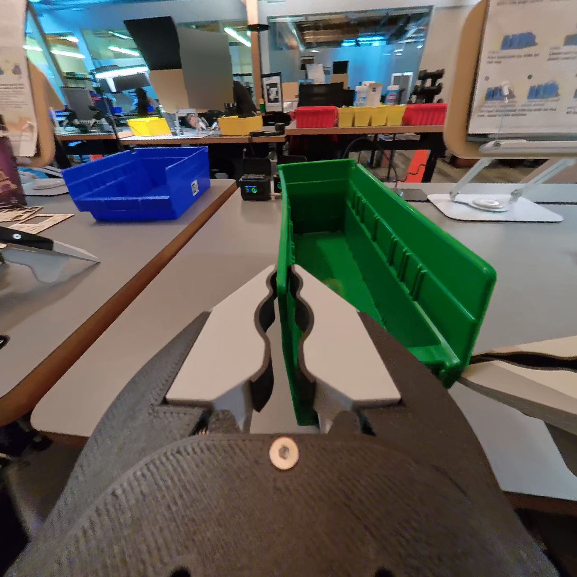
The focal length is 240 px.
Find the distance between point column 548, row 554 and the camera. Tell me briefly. The distance from the camera to point column 548, row 554 is 0.186 m.
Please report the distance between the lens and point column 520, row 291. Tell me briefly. Point column 520, row 291 appears at a camera distance of 0.325 m.
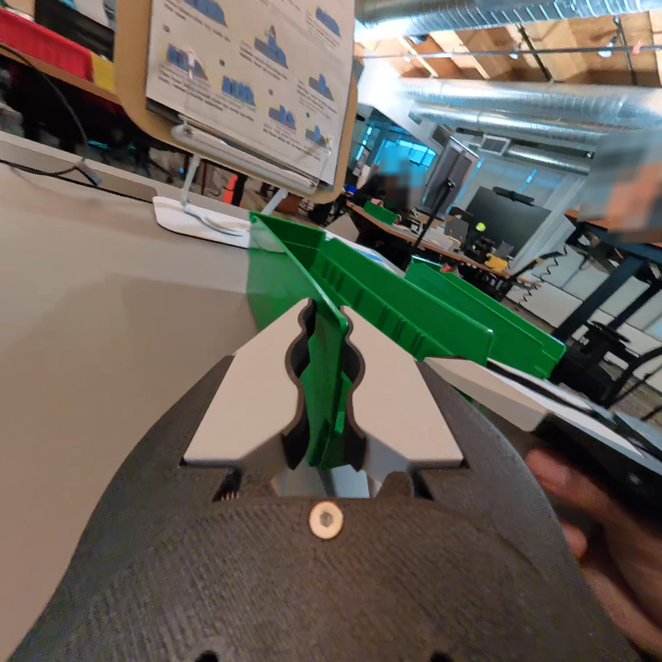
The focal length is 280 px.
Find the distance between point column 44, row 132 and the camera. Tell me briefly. The distance from the camera to point column 44, row 132 is 1.778 m.
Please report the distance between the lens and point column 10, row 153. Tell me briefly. Point column 10, row 153 appears at a camera distance of 0.418 m.
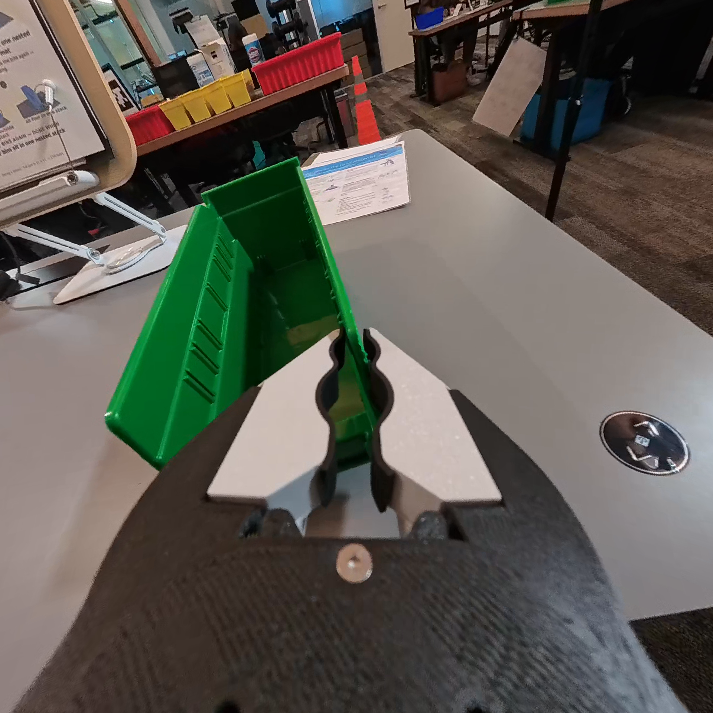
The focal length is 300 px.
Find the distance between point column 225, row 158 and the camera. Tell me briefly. The distance from the camera to point column 225, row 158 is 2.040 m.
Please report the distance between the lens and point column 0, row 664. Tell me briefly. Point column 0, row 664 appears at a camera distance of 0.163 m.
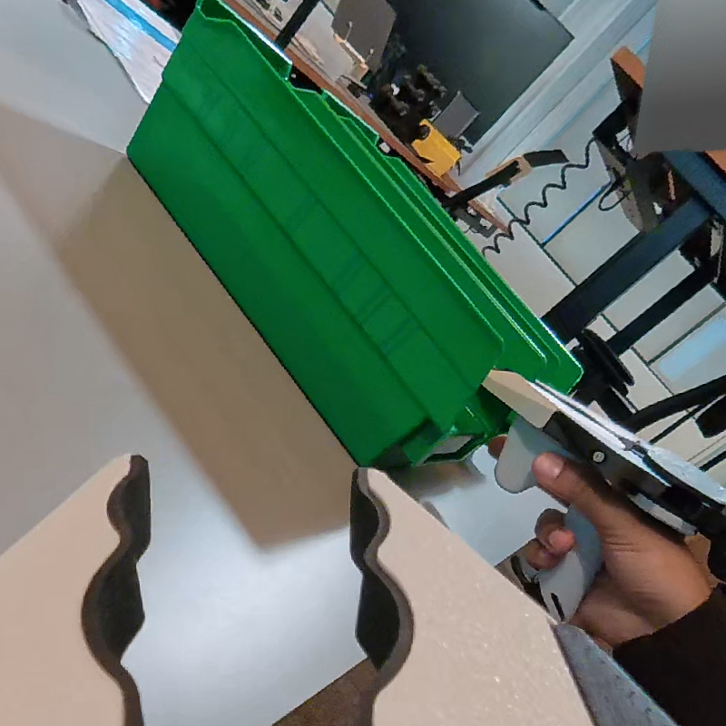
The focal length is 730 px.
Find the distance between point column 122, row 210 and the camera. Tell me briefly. The distance from the camera to point column 122, row 210 is 0.430 m.
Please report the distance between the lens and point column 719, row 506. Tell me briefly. Point column 719, row 506 appears at a camera distance of 0.398 m.
